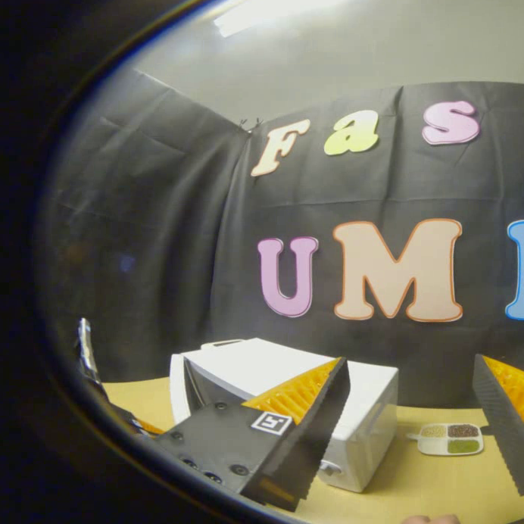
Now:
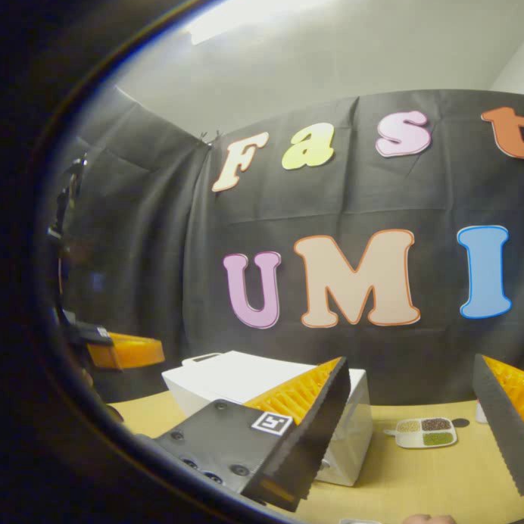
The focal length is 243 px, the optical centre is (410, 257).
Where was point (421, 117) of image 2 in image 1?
[468, 107]
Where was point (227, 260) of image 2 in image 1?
[262, 244]
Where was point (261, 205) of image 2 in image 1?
[301, 190]
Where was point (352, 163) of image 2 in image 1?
[397, 150]
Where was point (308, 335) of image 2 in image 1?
[340, 326]
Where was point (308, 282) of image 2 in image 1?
[345, 270]
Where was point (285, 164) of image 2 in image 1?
[327, 150]
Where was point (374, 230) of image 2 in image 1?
[419, 219]
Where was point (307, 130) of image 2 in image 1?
[351, 117]
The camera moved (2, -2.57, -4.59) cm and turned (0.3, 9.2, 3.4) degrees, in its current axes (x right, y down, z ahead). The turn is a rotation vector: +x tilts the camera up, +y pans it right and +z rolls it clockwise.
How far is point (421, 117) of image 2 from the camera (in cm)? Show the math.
Match in image 1: (468, 107)
Lens distortion: too large to triangulate
Estimated depth ≈ 78.5 cm
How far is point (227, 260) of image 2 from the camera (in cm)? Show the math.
Match in image 1: (262, 244)
Lens distortion: too large to triangulate
Estimated depth ≈ 75.0 cm
